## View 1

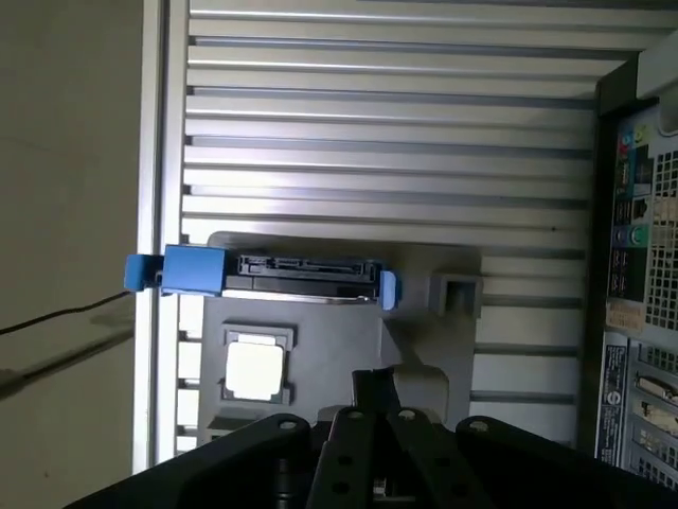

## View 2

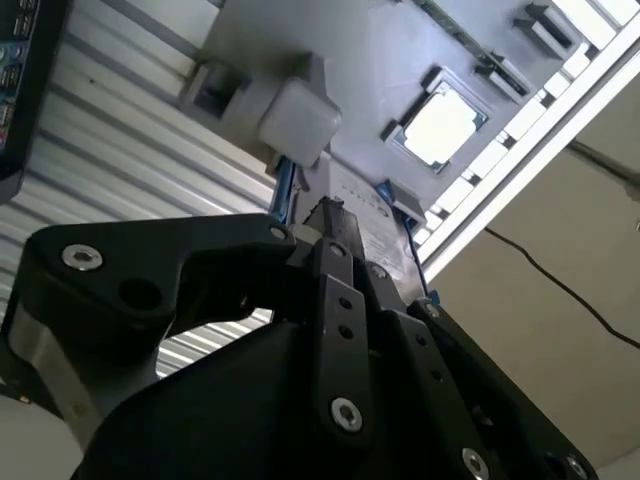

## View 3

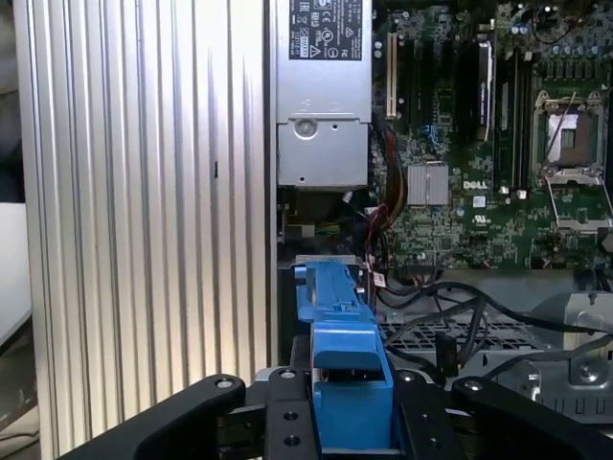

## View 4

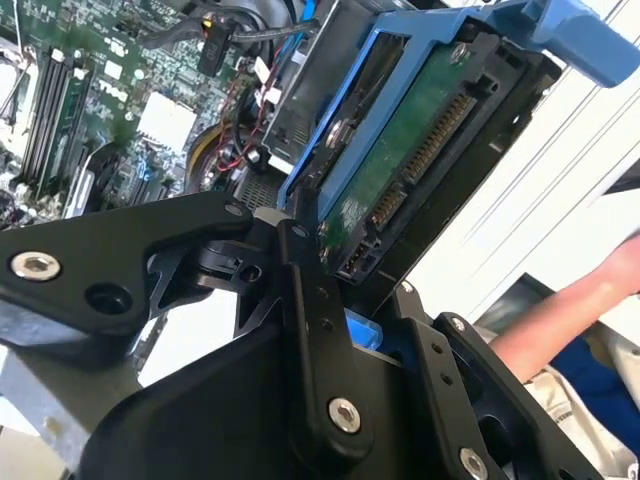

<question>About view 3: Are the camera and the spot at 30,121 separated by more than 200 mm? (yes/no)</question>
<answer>Yes</answer>
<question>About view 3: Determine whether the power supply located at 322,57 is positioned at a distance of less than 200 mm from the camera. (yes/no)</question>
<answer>No</answer>
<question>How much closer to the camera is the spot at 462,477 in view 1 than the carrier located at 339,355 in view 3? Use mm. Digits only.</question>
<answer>31</answer>
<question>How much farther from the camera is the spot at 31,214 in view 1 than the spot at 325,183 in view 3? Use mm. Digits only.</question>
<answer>905</answer>
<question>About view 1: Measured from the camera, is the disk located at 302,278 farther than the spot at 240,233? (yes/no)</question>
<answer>No</answer>
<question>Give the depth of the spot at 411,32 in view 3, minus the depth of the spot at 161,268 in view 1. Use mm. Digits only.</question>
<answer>216</answer>
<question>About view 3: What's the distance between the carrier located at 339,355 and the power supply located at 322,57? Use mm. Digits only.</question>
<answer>223</answer>
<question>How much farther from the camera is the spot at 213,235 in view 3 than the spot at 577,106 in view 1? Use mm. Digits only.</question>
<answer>129</answer>
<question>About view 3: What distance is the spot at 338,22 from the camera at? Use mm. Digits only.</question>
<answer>266</answer>
